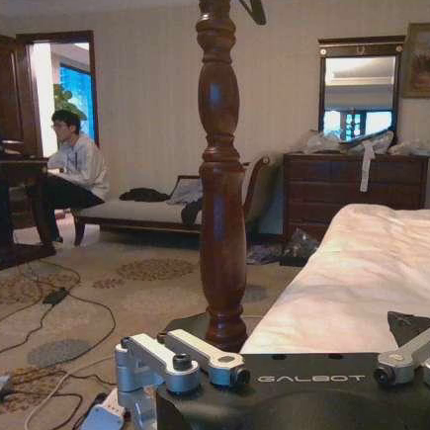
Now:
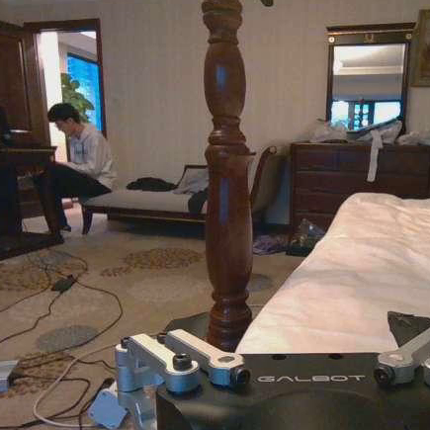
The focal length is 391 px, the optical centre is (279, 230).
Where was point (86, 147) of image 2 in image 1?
[80, 157]
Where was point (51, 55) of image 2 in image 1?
[44, 66]
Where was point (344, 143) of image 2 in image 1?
[336, 154]
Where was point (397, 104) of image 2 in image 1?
[389, 114]
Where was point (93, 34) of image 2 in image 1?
[86, 45]
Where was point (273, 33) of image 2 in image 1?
[265, 45]
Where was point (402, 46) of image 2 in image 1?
[393, 59]
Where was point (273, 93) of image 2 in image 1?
[266, 104]
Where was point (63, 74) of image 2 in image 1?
[56, 85]
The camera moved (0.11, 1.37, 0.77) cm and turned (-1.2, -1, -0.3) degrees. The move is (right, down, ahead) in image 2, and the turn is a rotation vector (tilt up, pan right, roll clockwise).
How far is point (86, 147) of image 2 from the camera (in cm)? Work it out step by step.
Match in image 1: (80, 157)
Lens distortion: small
Corrected for the turn = (80, 157) rotated by (1.2, 1, 0.3) degrees = (88, 148)
Shift in x = 88 − 86 = 2 px, too small to triangulate
Depth ≈ 338.1 cm
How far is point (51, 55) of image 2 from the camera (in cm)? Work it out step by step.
Match in image 1: (44, 66)
Lens distortion: small
Corrected for the turn = (44, 66) rotated by (1.2, 1, 0.3) degrees = (52, 57)
Shift in y = 57 − 55 = 2 px, too small to triangulate
Depth ≈ 438.7 cm
